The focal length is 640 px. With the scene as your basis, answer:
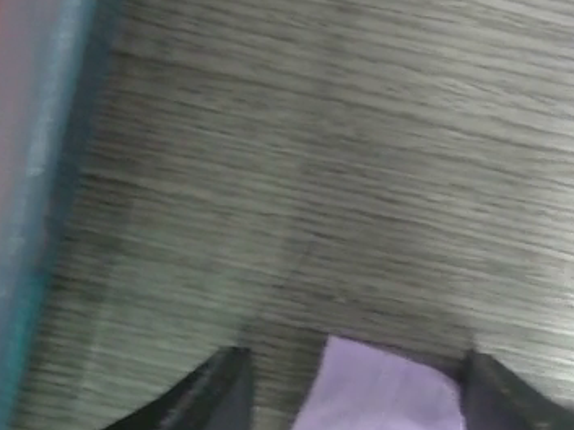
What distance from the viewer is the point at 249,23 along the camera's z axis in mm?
148

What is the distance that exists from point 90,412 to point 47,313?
0.086 feet

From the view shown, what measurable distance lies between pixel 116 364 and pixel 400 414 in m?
0.070

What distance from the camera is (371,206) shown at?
14.7cm

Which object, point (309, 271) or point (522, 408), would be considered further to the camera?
point (309, 271)

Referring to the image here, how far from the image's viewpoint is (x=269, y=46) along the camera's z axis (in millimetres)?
147

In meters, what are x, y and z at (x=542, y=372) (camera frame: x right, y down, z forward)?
(0.061, 0.037, 0.143)

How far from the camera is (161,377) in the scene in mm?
156

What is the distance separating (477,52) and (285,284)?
2.67 inches

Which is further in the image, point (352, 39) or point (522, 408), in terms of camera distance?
point (352, 39)

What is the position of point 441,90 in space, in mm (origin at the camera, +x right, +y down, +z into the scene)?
(35, -28, 143)

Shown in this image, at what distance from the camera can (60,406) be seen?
0.160 m

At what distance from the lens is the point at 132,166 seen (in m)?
0.153

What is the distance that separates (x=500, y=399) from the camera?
105 mm

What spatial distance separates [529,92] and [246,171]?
66 millimetres

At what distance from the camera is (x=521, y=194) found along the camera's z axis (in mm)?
142

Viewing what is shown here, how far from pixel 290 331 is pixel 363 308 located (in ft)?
0.060

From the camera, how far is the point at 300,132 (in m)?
0.148

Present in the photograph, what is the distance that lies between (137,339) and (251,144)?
54 millimetres

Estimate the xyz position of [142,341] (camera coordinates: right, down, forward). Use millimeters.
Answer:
(-34, 30, 156)

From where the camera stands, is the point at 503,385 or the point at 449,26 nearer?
the point at 503,385
